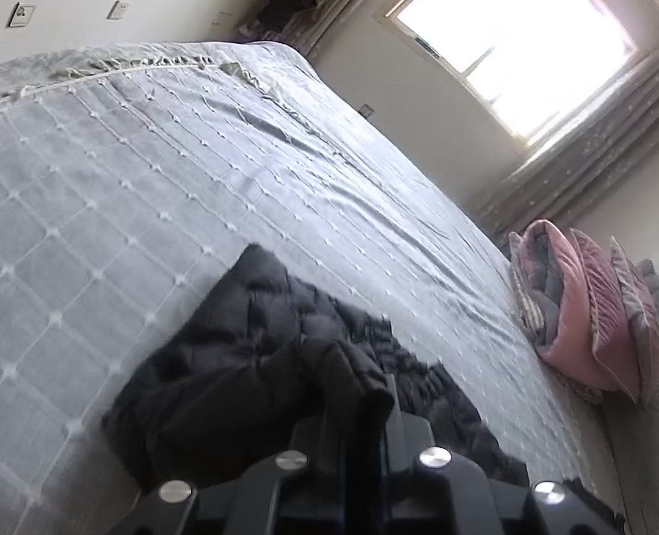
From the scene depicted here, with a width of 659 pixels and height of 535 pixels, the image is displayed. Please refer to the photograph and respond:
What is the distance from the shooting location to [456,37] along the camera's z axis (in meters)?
2.211

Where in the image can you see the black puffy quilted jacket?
(264, 346)

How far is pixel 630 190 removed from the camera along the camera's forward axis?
204.5 cm

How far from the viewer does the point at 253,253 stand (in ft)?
1.480

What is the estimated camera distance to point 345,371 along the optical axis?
108mm

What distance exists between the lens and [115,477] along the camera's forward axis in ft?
0.733

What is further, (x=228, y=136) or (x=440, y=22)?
(x=440, y=22)

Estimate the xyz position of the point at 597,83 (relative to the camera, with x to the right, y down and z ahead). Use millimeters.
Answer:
(1962, -1448, 2044)

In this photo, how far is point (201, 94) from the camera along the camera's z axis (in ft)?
2.380

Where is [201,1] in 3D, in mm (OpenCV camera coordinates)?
(-694, -1397, 1518)

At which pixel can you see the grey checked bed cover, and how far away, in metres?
(70,202), 0.354 metres

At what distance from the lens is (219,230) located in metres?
0.506

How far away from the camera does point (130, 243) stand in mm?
387

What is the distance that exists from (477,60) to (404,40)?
546 mm

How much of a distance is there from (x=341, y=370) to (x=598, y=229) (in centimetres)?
279.3

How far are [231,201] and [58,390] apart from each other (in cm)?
38.9

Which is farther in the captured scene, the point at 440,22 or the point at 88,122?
the point at 440,22

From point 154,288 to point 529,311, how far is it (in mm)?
1268

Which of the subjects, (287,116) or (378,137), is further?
(378,137)
